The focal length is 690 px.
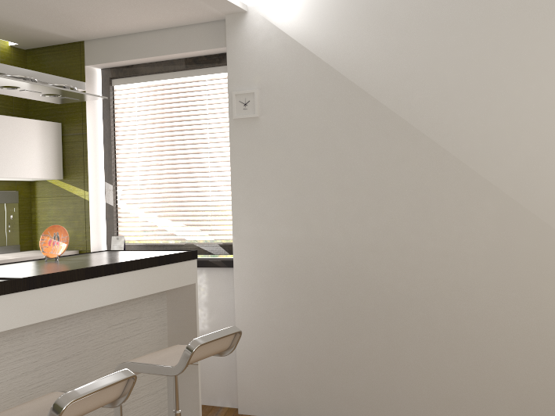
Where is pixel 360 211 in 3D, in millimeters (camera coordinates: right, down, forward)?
(510, 21, 4294)

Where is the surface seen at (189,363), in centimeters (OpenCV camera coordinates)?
(-37, 65, 293)

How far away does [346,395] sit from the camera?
4357 mm

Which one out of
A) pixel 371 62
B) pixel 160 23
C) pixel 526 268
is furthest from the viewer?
pixel 160 23

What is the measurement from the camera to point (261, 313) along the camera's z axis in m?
4.56

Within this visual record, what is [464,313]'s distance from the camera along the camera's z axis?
407cm

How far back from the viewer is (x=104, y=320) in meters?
3.63

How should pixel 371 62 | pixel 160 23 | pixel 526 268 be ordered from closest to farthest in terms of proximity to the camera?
pixel 526 268 < pixel 371 62 < pixel 160 23

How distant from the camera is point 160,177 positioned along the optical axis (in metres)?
5.19

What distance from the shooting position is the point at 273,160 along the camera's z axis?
4.51 meters

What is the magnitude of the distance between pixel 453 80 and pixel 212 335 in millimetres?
2140

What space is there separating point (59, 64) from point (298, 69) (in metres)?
2.02

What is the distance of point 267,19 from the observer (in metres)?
4.50

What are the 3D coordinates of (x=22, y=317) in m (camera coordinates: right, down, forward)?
(-1.03, 0.45, 2.79)

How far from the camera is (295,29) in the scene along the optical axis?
174 inches

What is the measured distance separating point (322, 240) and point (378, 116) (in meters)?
0.85

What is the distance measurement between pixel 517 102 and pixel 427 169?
0.62m

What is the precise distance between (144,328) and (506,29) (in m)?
2.67

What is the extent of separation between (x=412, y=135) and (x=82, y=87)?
75.8 inches

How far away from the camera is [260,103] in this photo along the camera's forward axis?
14.9 feet

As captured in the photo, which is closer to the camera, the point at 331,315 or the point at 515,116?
the point at 515,116

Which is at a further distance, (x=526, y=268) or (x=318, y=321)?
(x=318, y=321)

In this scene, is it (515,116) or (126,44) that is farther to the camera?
(126,44)
